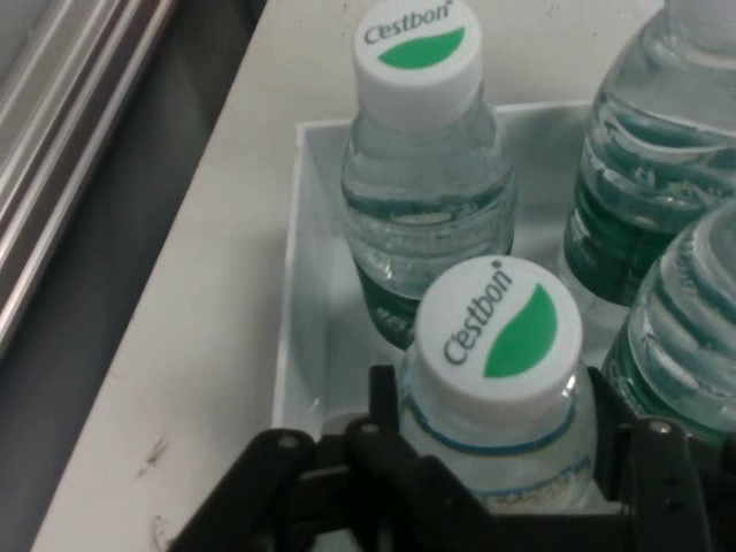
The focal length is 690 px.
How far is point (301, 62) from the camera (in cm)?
43.9
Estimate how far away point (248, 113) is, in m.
0.426
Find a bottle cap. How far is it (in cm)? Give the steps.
Pixel: (415, 46)
Edge pixels: (355, 66), (481, 66)
Size in the image = 481 - 355 = 126 px
True size ≈ 3.1 cm
Distance from the camera = focal length * true size / size in the image = 690 * 3.1 / 126 = 17.0 cm
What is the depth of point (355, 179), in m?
0.209
